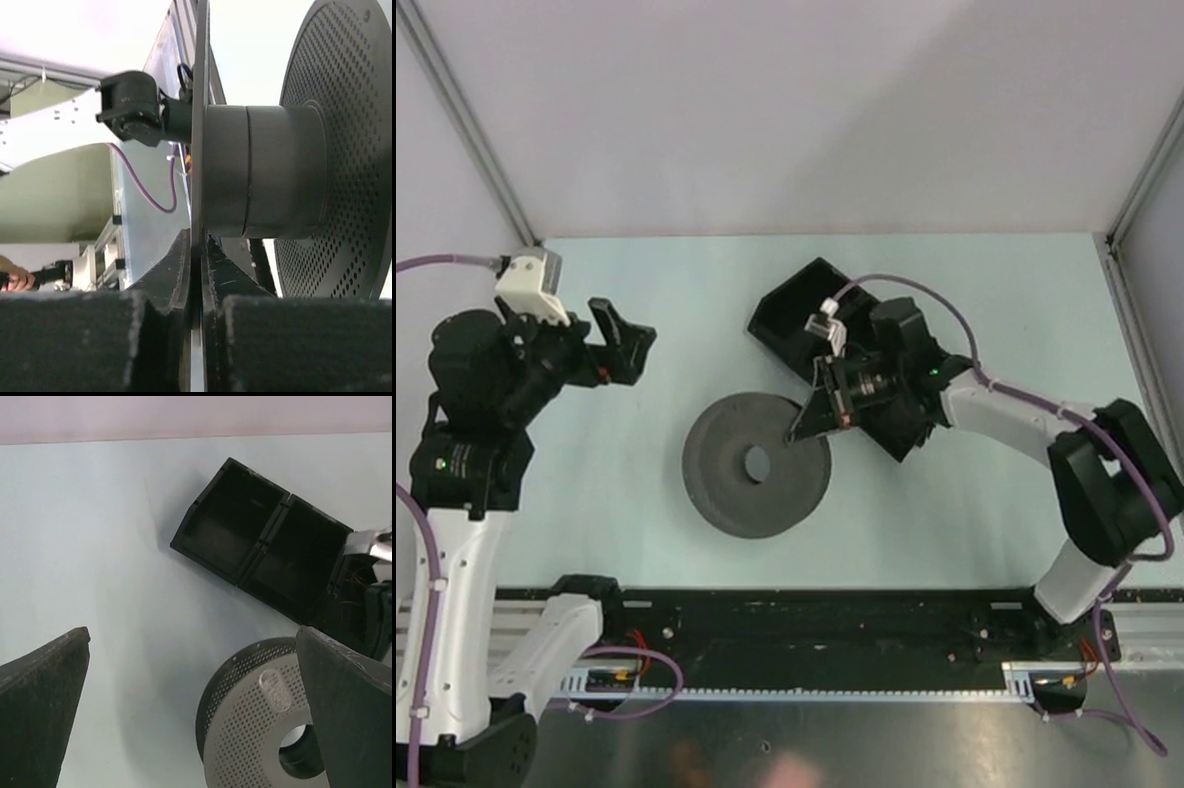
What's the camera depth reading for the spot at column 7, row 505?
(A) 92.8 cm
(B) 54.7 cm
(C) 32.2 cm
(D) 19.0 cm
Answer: (B)
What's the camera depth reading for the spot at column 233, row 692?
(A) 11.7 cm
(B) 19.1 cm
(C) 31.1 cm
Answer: (C)
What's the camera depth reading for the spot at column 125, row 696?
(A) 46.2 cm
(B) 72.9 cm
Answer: (A)
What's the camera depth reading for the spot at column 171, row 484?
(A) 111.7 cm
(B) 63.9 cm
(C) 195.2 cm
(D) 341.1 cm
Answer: (B)
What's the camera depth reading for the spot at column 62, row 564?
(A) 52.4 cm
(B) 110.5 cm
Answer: (A)
